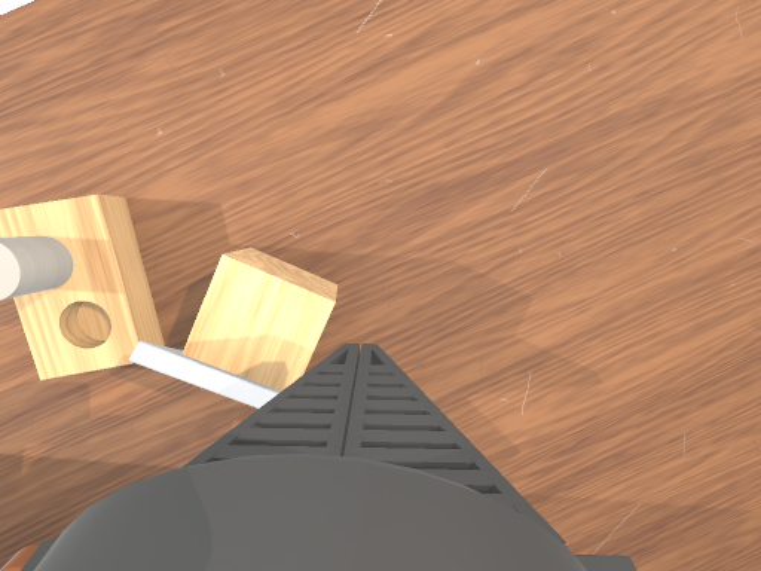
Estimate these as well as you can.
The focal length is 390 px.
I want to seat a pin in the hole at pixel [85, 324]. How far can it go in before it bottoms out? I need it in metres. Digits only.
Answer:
0.013
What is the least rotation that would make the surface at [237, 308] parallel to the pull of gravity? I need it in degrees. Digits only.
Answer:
90
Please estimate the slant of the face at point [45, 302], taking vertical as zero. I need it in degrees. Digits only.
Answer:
90
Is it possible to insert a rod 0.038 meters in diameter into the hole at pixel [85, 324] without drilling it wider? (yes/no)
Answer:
No
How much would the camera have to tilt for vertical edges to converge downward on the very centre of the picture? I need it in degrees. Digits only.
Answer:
10
